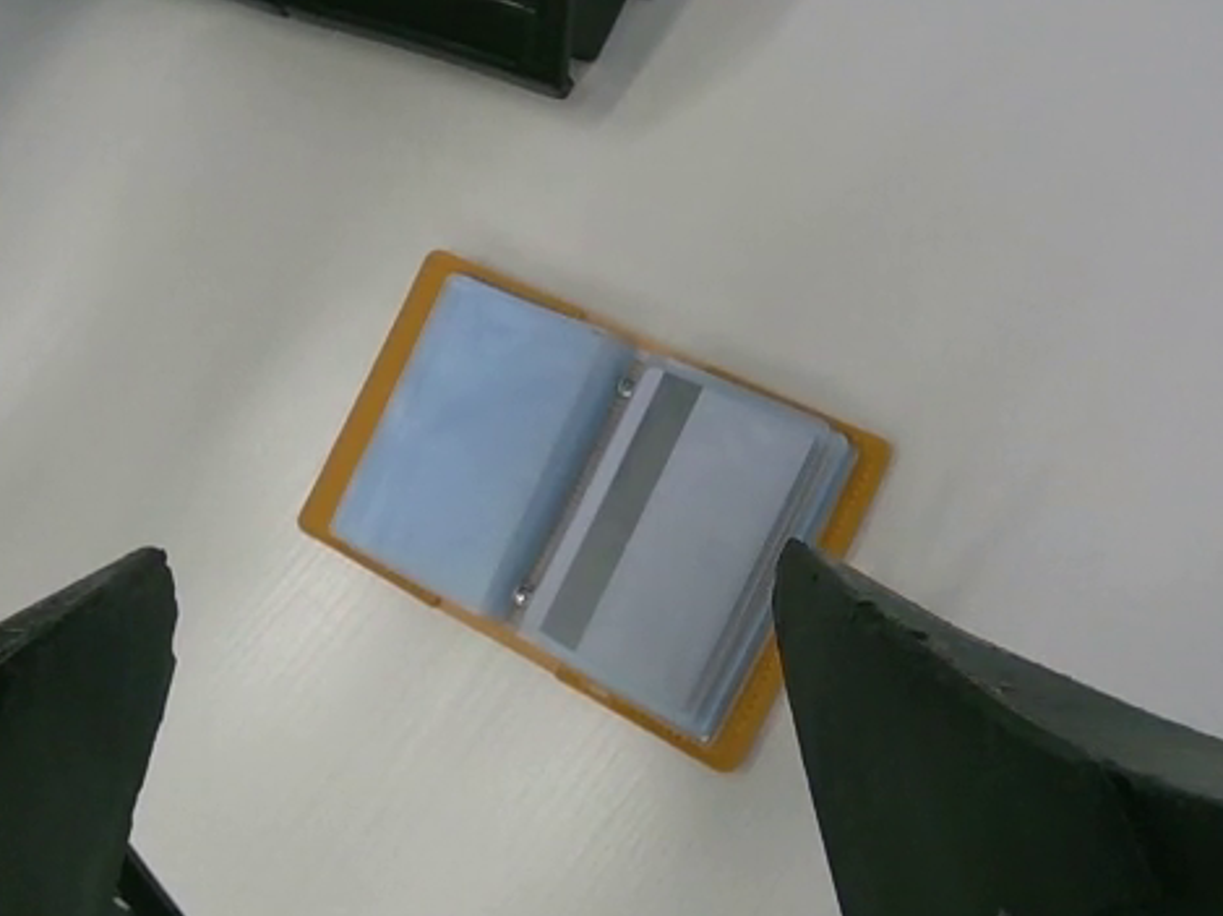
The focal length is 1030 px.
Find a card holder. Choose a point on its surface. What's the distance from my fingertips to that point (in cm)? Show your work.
Where the fingertips would meet: at (477, 570), depth: about 14.9 cm
Card holder: at (582, 489), depth: about 30.8 cm
Forward = object depth - fingertip depth = 30.8 - 14.9 = 15.9 cm
Right of the fingertips: about 2.8 cm
Down from the fingertips: about -0.3 cm
Straight-line distance = sqrt(forward^2 + right^2 + down^2) = sqrt(15.9^2 + 2.8^2 + (-0.3)^2) = 16.1 cm
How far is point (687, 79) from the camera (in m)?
0.337
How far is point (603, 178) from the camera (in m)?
0.339
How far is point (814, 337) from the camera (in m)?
0.302
